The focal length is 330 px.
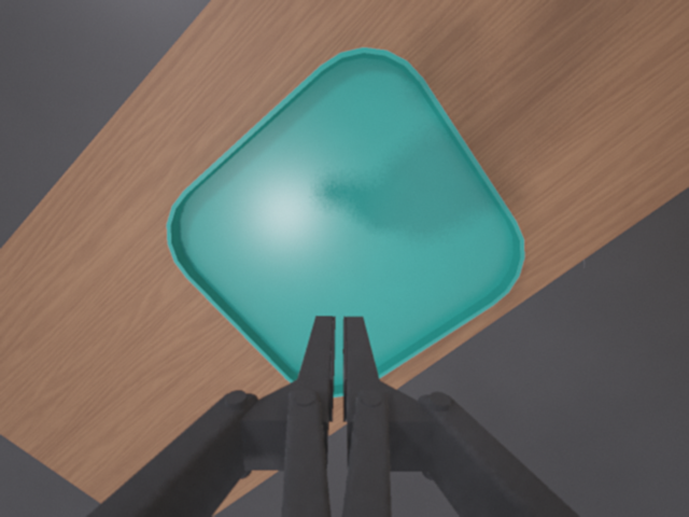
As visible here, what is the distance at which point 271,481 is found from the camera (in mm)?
300

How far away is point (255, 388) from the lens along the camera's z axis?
0.269m

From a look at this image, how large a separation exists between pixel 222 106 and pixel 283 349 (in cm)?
17.3

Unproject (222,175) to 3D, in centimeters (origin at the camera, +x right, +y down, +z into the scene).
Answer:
(-7.9, -5.4, 21.6)

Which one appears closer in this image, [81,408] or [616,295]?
[616,295]

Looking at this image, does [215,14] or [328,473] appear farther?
[328,473]

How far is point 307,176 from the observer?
0.707ft

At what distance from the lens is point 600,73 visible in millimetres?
198

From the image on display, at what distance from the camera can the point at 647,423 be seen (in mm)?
273

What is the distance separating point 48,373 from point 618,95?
1.479 feet

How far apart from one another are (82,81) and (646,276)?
394 mm

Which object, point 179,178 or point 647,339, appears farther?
point 647,339

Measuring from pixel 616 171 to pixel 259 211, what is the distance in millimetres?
233

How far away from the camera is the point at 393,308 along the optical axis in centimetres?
24.3

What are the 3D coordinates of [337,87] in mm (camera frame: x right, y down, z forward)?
(-4, -102, 200)

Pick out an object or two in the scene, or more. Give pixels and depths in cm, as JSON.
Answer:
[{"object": "tray", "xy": [348, 219], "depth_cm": 22.4}]

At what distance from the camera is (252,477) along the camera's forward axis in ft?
0.978

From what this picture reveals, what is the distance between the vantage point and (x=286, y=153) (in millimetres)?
212
